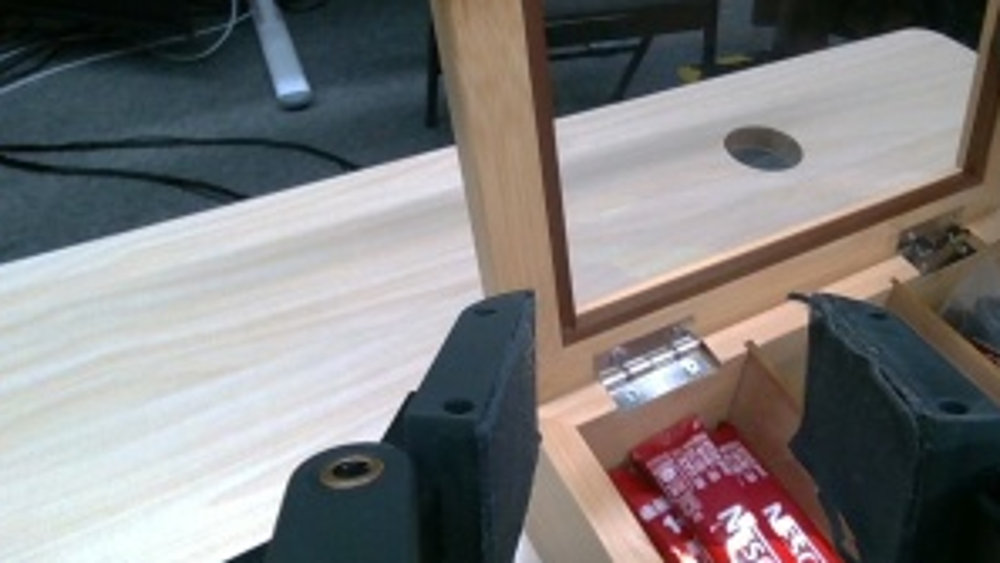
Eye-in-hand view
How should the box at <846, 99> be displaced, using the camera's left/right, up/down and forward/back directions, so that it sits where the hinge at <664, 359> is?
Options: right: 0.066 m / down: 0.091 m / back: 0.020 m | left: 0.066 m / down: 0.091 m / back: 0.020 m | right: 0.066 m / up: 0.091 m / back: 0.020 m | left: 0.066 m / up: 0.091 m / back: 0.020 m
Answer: left: 0.066 m / down: 0.091 m / back: 0.020 m
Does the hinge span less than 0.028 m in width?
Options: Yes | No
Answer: Yes
